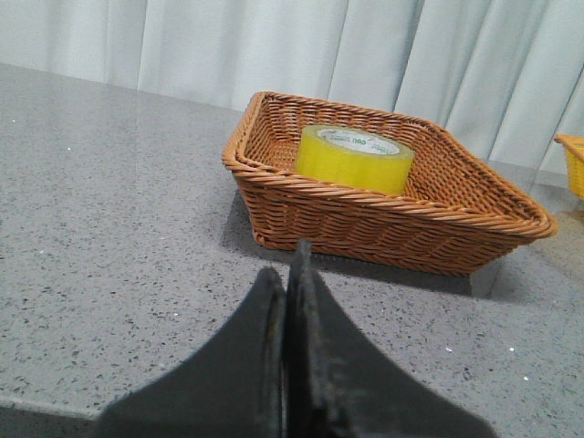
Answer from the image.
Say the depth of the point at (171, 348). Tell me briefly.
0.223 m, roughly.
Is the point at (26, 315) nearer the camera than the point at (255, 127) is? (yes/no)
yes
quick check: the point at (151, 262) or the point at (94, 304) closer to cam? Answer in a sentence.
The closer one is the point at (94, 304).
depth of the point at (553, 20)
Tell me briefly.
Somewhere near 0.715 m.
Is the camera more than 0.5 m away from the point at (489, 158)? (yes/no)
yes
